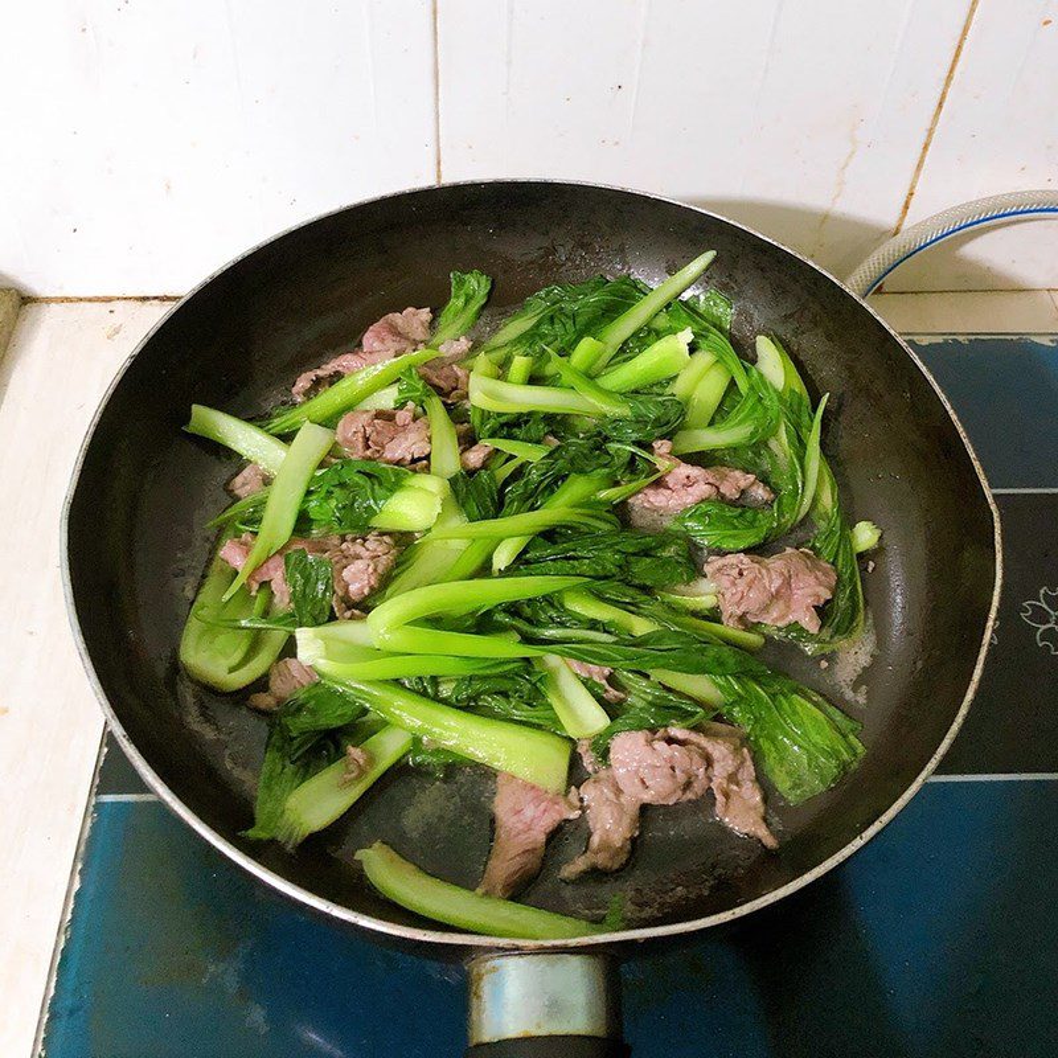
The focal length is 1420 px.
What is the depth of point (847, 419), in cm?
50.0
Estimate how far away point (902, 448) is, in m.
0.48
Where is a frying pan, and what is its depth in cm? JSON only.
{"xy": [447, 816], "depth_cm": 42.1}
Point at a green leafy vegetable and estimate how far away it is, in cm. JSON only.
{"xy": [462, 902], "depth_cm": 39.4}
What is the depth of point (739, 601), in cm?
44.5
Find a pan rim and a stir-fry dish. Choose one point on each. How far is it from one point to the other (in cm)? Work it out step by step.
Pan rim: at (476, 938), depth ≈ 35.3 cm
Stir-fry dish: at (534, 581), depth ≈ 44.1 cm
Gap in the image plane ≈ 8.7 cm
Depth gap = 44.1 − 35.3 = 8.8 cm
Distance = √(gap in the image plane² + depth gap²) = √(8.7² + 8.8²) = 12.4 cm
